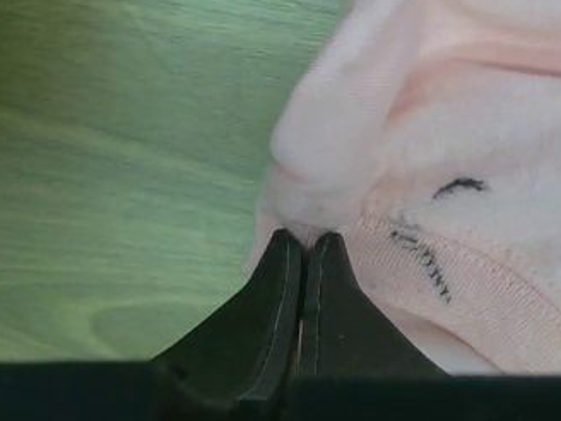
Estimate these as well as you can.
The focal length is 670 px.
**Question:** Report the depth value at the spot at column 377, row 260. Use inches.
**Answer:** The depth is 6.2 inches.

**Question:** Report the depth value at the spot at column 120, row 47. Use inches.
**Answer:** The depth is 6.8 inches.

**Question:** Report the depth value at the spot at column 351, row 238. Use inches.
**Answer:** The depth is 6.2 inches.

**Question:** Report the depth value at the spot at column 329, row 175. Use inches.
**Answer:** The depth is 5.8 inches.

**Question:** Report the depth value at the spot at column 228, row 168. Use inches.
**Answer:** The depth is 7.1 inches.

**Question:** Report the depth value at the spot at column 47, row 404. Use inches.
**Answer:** The depth is 1.4 inches.

